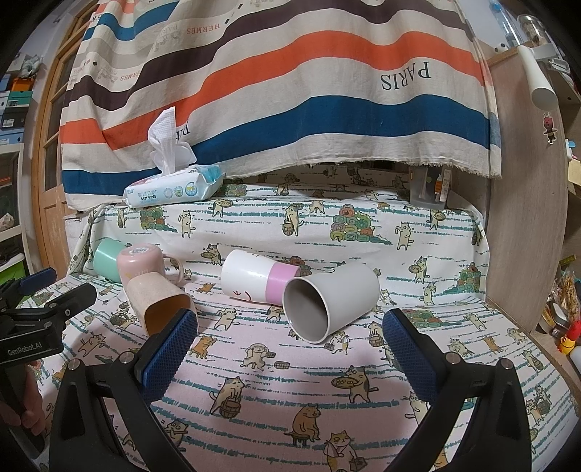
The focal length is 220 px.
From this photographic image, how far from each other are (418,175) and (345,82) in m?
0.205

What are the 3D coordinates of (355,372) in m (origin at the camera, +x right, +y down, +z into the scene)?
(0.068, 0.134, 0.200)

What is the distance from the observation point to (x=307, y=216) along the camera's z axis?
0.366m

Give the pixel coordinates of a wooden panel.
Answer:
(527, 236)

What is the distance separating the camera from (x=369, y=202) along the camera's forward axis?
1.209ft

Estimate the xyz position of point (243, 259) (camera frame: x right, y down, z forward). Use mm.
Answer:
(-70, 21, 327)

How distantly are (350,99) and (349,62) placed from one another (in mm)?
76

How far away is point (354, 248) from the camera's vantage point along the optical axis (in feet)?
1.220

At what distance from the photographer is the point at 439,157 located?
0.267m

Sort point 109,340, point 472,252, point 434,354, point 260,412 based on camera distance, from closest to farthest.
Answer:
point 434,354
point 260,412
point 109,340
point 472,252

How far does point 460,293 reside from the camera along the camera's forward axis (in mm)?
368

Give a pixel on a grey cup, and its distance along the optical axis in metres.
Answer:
[327,301], 0.221 metres

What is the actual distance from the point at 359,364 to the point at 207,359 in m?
0.170

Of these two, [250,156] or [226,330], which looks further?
[250,156]

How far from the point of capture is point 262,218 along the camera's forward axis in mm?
372

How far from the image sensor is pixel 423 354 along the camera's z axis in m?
0.067

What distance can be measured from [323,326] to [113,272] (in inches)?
16.99

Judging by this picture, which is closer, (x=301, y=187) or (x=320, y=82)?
(x=320, y=82)

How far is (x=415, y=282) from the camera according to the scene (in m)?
0.375
